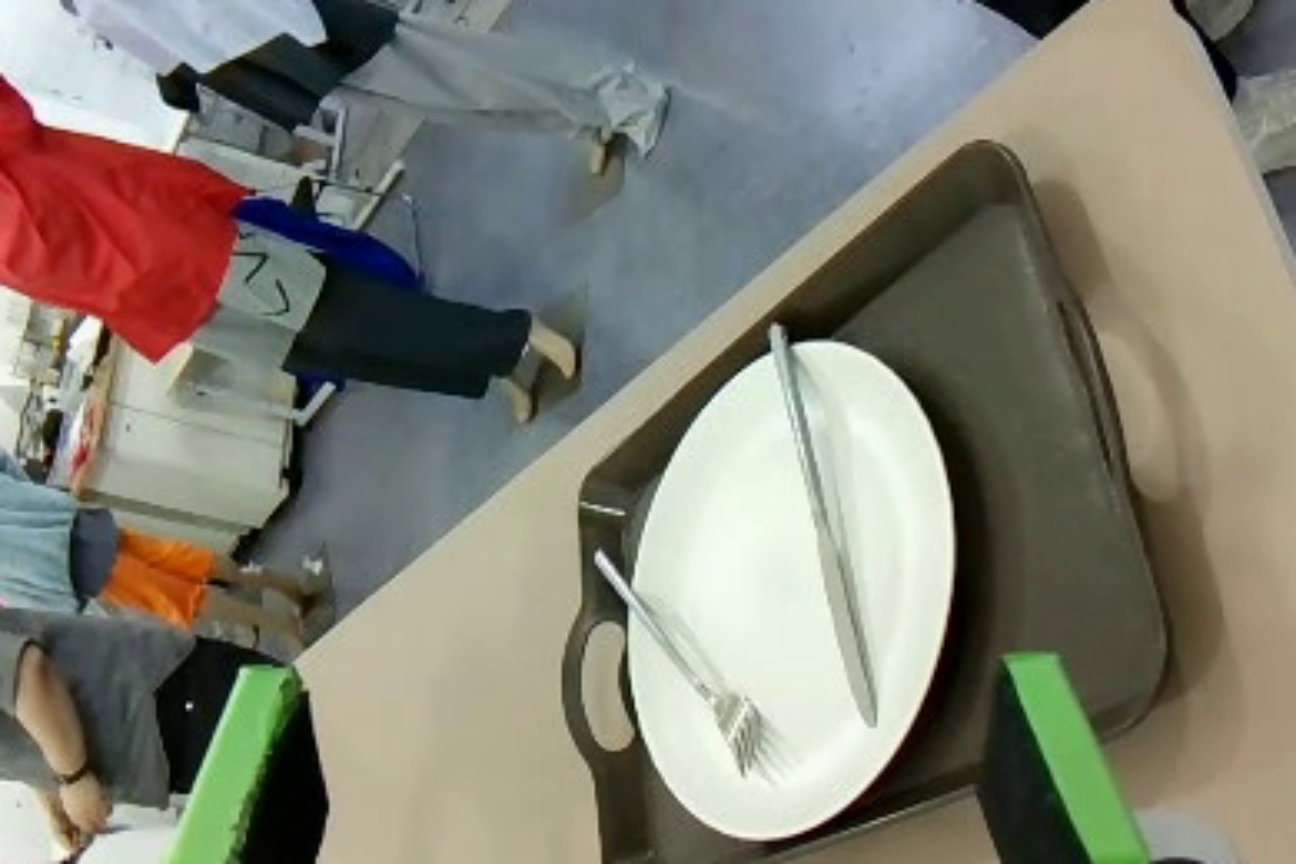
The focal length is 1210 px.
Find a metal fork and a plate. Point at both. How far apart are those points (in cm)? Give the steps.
Metal fork: pixel (732, 712), depth ≈ 62.3 cm
Plate: pixel (726, 563), depth ≈ 66.4 cm
Difference in the image plane ≈ 7.4 cm
Depth difference = 66.4 - 62.3 = 4.1 cm
Distance = sqrt(difference in the image plane^2 + depth difference^2) = sqrt(7.4^2 + 4.1^2) = 8.5 cm
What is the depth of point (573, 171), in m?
3.010
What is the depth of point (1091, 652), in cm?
46.3
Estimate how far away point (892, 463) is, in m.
0.567
